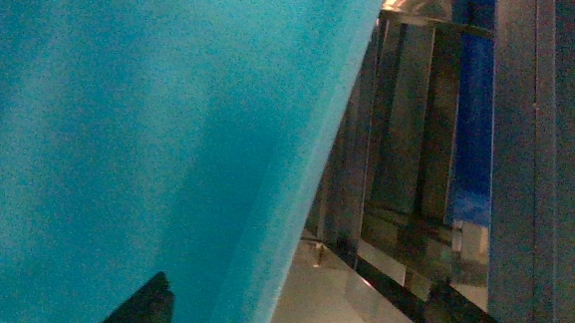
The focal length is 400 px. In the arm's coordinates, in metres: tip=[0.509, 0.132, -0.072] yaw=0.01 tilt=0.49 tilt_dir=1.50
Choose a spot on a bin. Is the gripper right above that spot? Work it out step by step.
Bin: at (137, 98)
Going straight down, the gripper lands at: (278, 240)
Error right in the picture ≈ -0.062 m
Error up in the picture ≈ 0.061 m
Picture right, in the arm's axes = (cos(yaw), sin(yaw)) = (cos(0.01), sin(0.01)) = (1.000, 0.010)
Picture up, in the arm's axes = (-sin(yaw), cos(yaw)) = (-0.010, 1.000)
Move = error right × picture right + error up × picture up = -0.062 × (1.000, 0.010) + 0.061 × (-0.010, 1.000) = (-0.063, 0.060) m
New position = tip + move = (0.509, 0.132) + (-0.063, 0.060) = (0.446, 0.192) m
Distance to move = √((-0.063)² + 0.060²) = 0.087 m
Lined up (within 0.02 m)? 0.087 ≥ 0.02, so no
